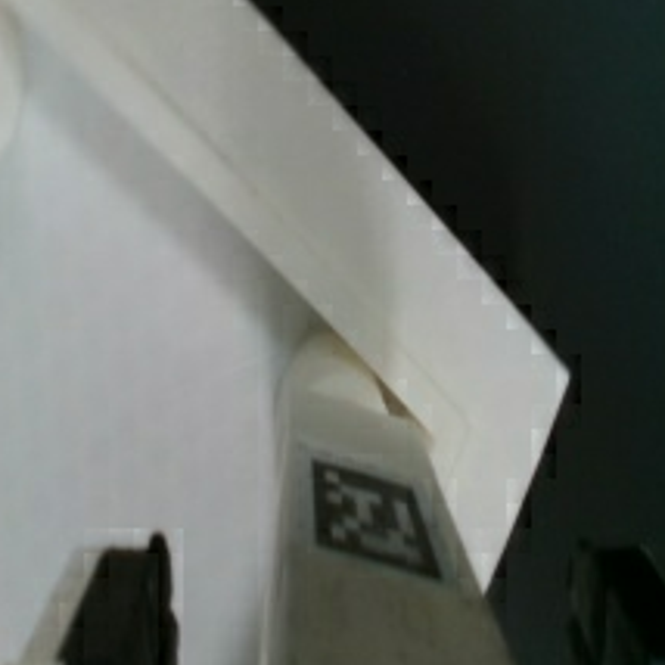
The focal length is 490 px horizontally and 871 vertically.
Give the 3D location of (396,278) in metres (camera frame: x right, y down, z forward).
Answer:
(0.016, -0.008, 0.123)

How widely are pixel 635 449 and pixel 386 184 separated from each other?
0.11 meters

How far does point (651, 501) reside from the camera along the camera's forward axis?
6.81 inches

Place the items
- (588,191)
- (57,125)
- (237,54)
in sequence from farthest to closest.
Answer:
(588,191)
(57,125)
(237,54)

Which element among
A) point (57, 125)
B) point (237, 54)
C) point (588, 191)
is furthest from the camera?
point (588, 191)

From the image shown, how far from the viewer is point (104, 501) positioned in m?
0.15

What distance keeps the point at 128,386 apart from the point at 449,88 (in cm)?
10.6

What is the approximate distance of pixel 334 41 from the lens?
0.14 m

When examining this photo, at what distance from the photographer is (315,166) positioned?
0.382ft

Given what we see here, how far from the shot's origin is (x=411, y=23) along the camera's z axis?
141mm

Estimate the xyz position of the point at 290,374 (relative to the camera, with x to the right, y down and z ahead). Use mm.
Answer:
(-12, 7, 145)

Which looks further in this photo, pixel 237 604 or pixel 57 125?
pixel 237 604

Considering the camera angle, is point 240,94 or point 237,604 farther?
point 237,604

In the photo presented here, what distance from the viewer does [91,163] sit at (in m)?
0.14

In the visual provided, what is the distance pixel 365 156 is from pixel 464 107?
0.147 feet

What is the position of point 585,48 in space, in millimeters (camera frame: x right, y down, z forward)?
(76, -48, 147)

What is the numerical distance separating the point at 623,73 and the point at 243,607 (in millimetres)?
151

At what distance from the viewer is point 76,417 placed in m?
0.14

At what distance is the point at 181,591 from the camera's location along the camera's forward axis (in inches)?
6.16

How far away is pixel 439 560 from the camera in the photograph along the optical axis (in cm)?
8.0

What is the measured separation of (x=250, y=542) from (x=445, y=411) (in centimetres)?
6.7

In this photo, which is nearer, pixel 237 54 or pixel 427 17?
pixel 237 54

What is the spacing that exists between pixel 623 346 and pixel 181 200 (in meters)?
0.14
